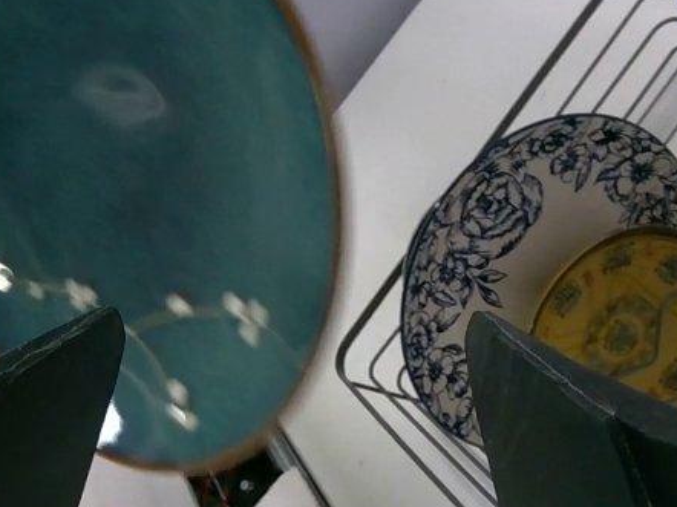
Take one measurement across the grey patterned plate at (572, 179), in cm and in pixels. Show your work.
Actual size ≈ 19.7 cm
Edges: (408, 368), (651, 135)
Apparent size = √((651 - 408)² + (368 - 135)²) = 337 px
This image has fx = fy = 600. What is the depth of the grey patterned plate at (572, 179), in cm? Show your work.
Distance = focal length · actual size / apparent size = 600 · 19.7 / 337 = 35.1 cm
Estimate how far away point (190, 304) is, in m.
0.215
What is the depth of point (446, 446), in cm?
49.4
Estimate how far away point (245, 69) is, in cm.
18.0
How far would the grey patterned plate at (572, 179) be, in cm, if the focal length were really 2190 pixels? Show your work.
Distance = focal length · actual size / apparent size = 2190 · 19.7 / 337 = 128.0 cm
